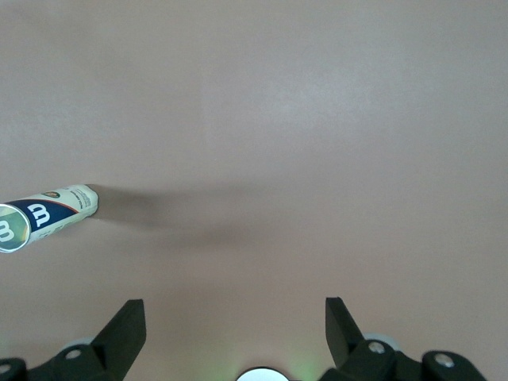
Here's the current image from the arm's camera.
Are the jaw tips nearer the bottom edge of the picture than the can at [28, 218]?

yes

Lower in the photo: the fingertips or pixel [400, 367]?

pixel [400, 367]

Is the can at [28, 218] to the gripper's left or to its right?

left

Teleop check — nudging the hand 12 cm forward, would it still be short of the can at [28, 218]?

yes

